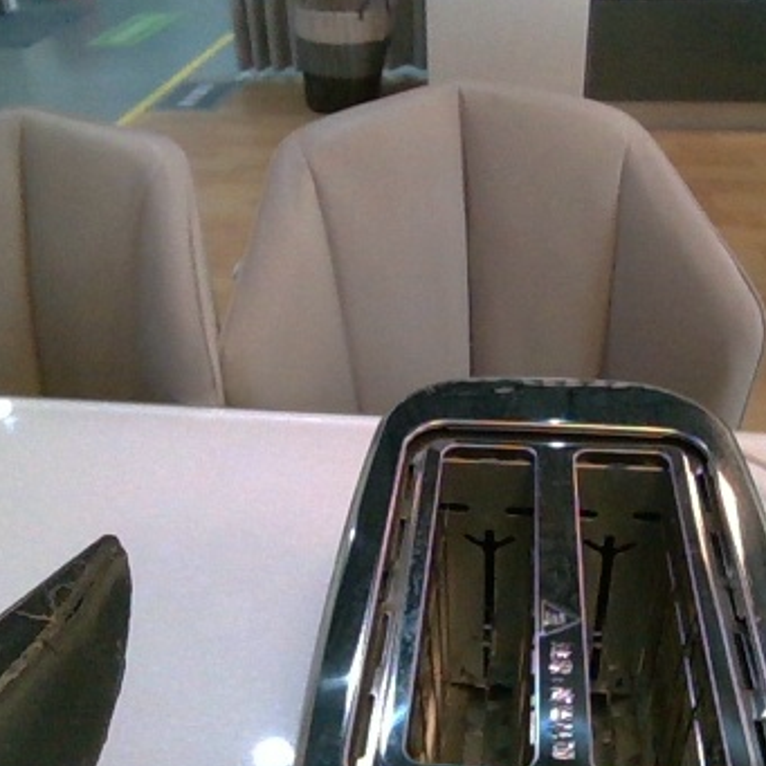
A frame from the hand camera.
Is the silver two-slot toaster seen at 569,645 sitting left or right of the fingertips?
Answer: right
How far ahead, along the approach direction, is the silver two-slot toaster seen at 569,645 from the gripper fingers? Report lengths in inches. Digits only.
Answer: 4.8
